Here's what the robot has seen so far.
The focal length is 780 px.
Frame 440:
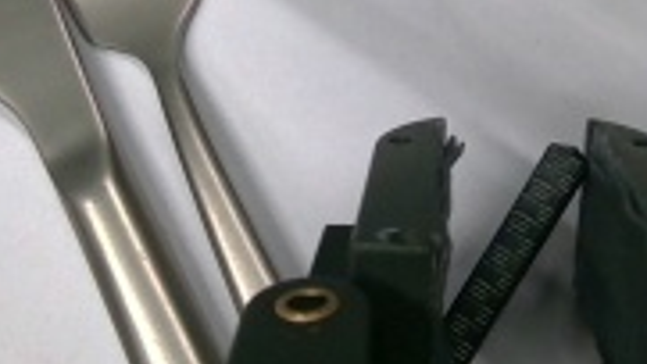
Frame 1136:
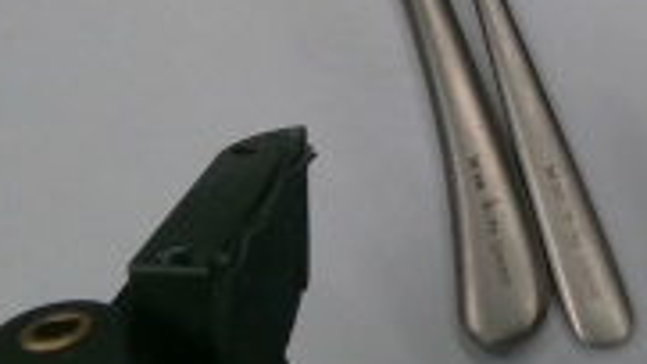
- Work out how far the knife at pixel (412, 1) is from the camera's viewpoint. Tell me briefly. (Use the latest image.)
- Approximately 18.5 centimetres.
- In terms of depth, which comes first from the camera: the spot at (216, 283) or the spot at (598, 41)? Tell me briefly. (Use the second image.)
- Should be the spot at (216, 283).
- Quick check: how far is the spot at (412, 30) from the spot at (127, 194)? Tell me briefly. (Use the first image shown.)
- Around 5.0 centimetres, point to point.
